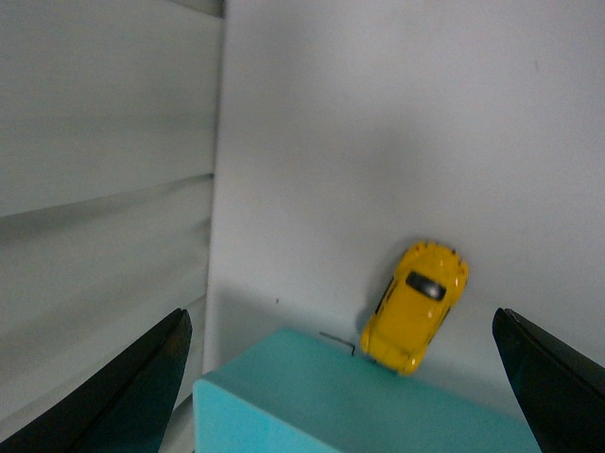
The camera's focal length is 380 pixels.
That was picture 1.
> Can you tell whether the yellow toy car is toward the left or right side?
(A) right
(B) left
A
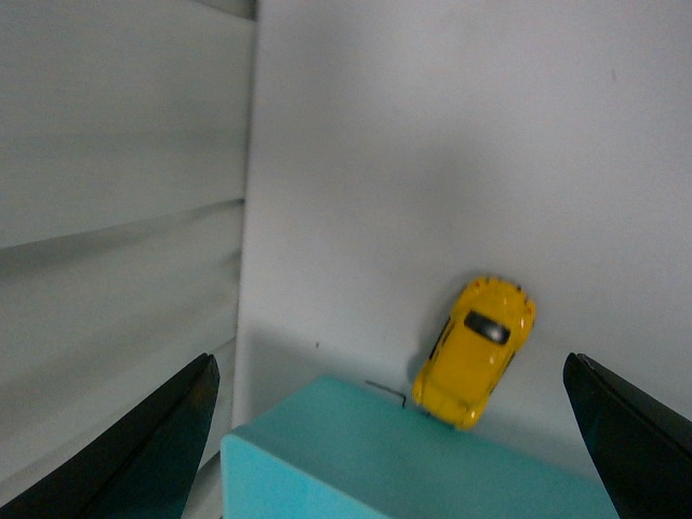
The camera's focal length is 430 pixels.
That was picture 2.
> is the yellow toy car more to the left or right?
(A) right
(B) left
A
